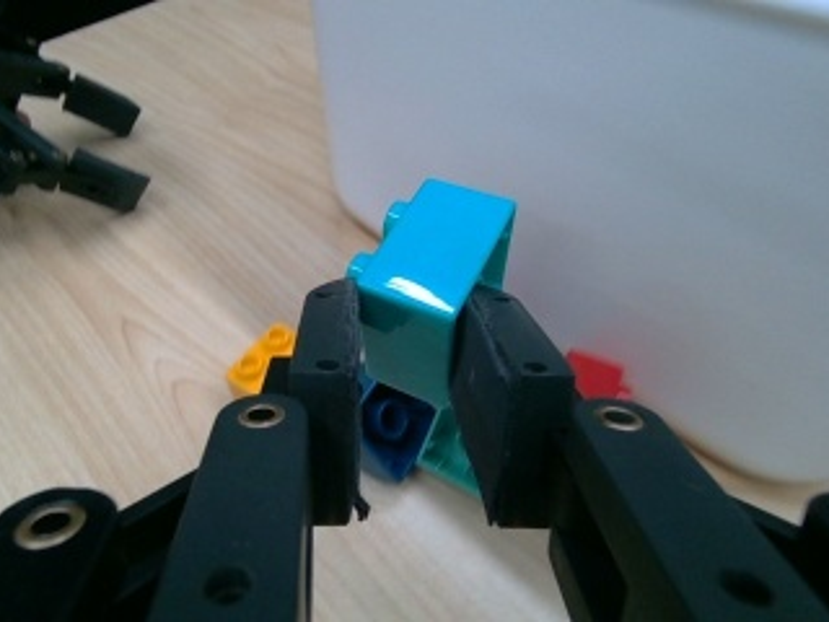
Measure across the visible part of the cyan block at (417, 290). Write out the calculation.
True size ≈ 4.9 cm
Opposite edges: (376, 380), (465, 190)
Size in the image = √((465 - 376)² + (380 - 190)²) = 210 px
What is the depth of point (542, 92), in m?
0.155
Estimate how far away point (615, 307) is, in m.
0.182
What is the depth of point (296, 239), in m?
0.288
